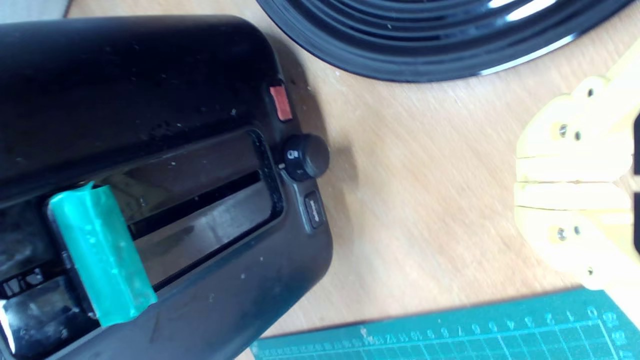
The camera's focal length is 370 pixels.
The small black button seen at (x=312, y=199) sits 307 mm from the camera.
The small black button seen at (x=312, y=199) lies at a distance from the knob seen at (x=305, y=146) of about 49 mm.
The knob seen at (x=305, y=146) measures 37 mm across.
